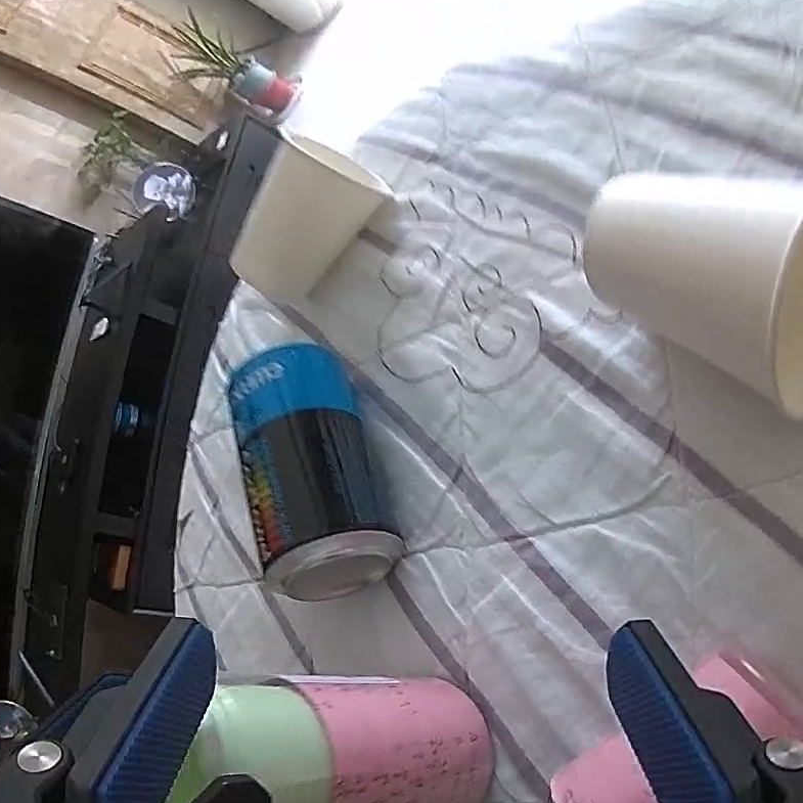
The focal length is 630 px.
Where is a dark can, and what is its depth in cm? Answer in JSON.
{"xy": [324, 530], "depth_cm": 25.6}
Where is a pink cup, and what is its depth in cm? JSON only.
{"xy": [409, 747], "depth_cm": 20.6}
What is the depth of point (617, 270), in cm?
19.7
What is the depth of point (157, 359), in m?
1.649
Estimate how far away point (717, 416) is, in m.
0.207
